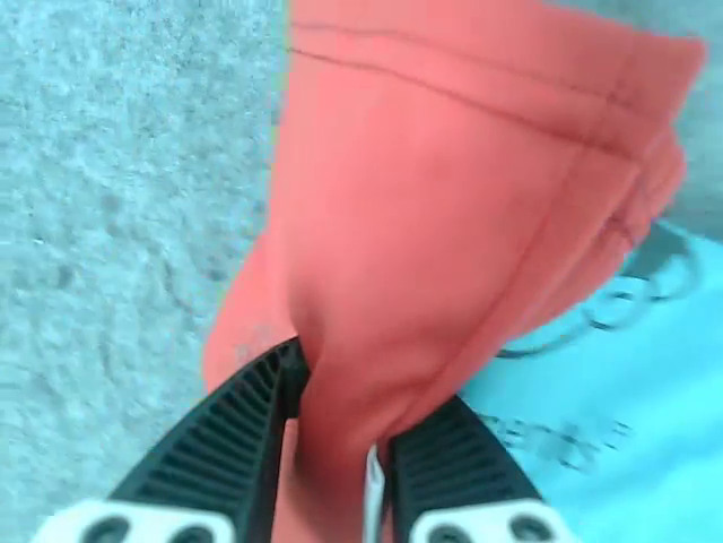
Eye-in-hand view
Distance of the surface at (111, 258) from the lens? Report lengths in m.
Approx. 0.227 m.

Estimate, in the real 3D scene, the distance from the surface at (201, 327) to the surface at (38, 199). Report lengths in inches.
Approx. 3.4 in.

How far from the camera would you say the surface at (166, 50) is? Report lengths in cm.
Approx. 21.1 cm.

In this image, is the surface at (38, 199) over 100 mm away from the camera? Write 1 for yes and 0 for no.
1

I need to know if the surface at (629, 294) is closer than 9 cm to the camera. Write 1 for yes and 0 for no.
0

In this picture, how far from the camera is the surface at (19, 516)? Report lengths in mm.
Approx. 249 mm.

